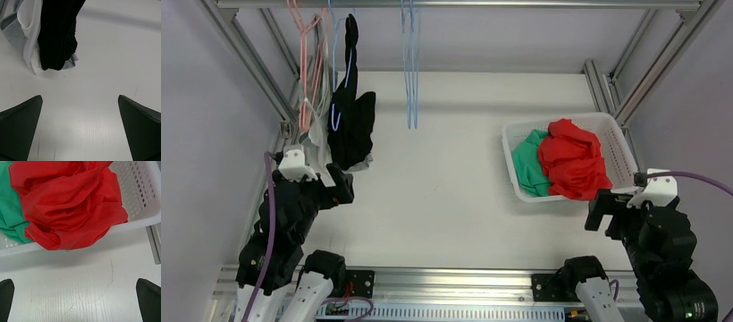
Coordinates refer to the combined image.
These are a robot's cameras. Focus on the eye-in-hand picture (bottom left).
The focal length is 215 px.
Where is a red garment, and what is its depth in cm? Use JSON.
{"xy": [67, 184], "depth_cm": 31.3}
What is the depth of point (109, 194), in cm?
37.6
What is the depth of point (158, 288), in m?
0.120
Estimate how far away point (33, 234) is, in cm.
32.7
